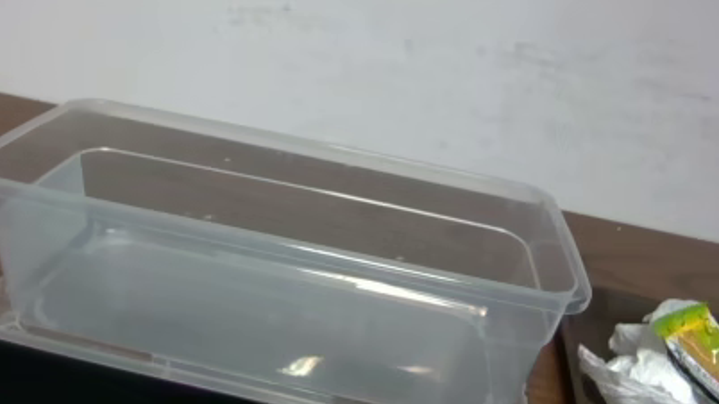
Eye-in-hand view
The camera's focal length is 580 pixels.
Let me know the depth of the spot at pixel x=228, y=299. [cm] 29.4
Does the spot at pixel x=52, y=2 appear closer to the camera than the spot at pixel x=299, y=286 in this picture? Reply YES or NO. NO.
What's the z-distance of the spot at pixel x=228, y=231 from the camera in cm? 27.0
